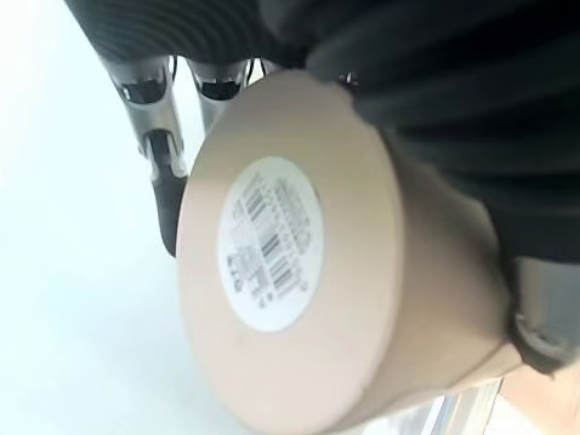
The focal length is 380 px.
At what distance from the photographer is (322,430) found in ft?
0.228

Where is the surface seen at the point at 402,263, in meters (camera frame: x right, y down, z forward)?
(0.019, 0.008, 0.063)

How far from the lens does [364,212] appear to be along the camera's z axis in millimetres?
68

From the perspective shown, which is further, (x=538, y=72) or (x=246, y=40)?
(x=246, y=40)

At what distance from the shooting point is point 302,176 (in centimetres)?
7.8

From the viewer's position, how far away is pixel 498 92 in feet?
0.150

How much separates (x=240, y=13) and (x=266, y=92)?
19 millimetres

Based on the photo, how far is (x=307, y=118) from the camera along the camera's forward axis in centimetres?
7.9

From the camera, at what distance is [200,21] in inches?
2.99

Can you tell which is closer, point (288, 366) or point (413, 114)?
point (413, 114)

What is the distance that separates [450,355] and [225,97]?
0.097 m

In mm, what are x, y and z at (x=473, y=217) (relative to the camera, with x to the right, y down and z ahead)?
(35, 0, 72)

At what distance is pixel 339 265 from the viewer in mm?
70

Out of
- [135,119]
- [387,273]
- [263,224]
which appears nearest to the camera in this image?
[387,273]

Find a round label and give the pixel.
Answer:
(272, 242)

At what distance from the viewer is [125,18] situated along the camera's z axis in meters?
0.078

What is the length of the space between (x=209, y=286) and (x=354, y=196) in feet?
0.165
